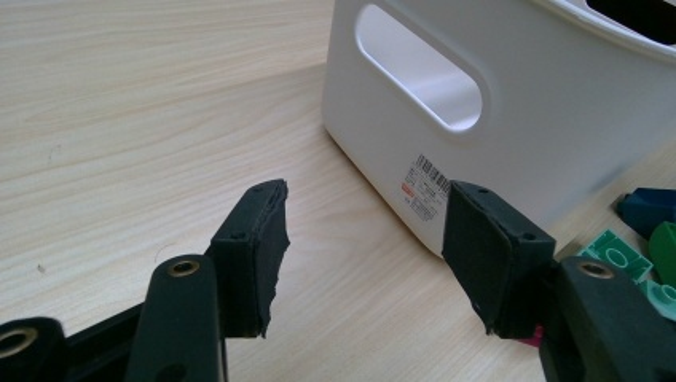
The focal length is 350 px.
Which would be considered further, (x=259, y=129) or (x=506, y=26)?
(x=259, y=129)

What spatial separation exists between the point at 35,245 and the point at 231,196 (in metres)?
0.101

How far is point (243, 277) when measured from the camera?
7.4cm

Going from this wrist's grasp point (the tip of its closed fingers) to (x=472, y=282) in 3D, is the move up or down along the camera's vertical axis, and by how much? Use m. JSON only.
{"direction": "down", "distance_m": 0.017}

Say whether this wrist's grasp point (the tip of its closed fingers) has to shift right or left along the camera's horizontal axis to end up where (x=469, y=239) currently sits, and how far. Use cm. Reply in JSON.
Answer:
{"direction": "right", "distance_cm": 2.4}

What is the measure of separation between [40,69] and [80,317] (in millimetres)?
208

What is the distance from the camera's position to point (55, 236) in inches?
7.11

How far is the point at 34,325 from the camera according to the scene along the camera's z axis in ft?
0.186

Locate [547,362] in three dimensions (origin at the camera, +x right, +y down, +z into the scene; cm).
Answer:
(4.3, 3.5, 7.0)

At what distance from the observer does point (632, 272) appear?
0.691 ft

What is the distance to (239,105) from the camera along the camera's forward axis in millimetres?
270

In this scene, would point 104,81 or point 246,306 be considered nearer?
point 246,306

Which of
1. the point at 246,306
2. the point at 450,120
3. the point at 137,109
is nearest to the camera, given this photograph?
the point at 246,306

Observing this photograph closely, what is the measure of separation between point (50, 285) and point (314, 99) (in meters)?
0.214

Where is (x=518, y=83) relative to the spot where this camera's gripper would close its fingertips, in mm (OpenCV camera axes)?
(54, -45, 9)

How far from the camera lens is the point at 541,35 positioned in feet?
0.359

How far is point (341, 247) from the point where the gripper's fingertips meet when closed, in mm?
99

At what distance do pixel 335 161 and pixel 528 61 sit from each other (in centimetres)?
15.2

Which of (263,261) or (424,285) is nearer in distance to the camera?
(263,261)

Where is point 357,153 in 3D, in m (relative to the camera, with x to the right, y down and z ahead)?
(0.014, -0.024, 0.226)

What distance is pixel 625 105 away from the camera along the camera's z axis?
10.5 centimetres

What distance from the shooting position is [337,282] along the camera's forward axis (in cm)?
19.3

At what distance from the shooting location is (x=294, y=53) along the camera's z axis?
332mm

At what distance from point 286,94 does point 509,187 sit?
0.659 ft

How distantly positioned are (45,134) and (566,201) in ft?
0.977

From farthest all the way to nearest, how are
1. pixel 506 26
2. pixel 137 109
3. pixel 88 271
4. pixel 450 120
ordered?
pixel 450 120 > pixel 137 109 > pixel 88 271 > pixel 506 26

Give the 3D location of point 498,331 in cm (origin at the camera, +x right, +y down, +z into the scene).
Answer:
(3.7, 3.2, 7.8)
